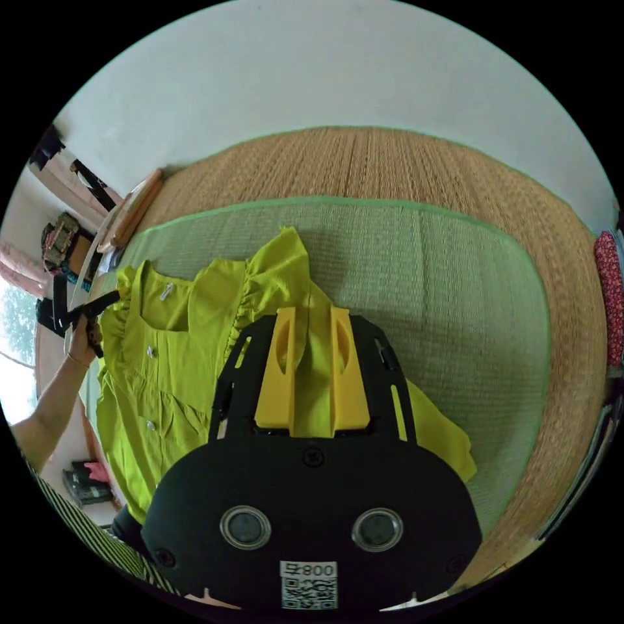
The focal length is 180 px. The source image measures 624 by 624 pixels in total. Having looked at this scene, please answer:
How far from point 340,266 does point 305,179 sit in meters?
0.173

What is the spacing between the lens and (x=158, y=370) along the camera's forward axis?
198 millimetres

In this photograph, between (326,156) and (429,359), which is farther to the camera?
(326,156)

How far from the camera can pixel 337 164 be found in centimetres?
22.9

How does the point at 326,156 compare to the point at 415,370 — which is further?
the point at 326,156

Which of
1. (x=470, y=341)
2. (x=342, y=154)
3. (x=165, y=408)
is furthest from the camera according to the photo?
(x=342, y=154)

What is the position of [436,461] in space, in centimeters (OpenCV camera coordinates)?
(4.0, 4.7, 4.0)

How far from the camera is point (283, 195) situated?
23.4 centimetres

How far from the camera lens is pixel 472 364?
0.130m

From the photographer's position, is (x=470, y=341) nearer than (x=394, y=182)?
Yes

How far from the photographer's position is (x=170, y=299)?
0.228 metres

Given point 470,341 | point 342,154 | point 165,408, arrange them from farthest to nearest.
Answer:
1. point 342,154
2. point 165,408
3. point 470,341

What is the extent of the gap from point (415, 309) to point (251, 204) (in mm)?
268

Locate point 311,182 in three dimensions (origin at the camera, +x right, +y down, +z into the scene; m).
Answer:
(-0.006, -0.201, 0.229)

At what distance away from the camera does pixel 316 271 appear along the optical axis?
0.187 meters

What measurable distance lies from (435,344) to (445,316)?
1.16 inches

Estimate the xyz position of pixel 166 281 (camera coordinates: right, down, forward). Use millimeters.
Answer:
(-248, -59, 241)

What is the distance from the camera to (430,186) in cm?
19.0

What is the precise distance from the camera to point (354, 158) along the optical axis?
228mm

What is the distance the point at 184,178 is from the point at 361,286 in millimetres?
624

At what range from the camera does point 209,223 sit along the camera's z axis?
10.07 inches

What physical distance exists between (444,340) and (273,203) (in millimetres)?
274

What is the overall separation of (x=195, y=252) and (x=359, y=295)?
25.8cm
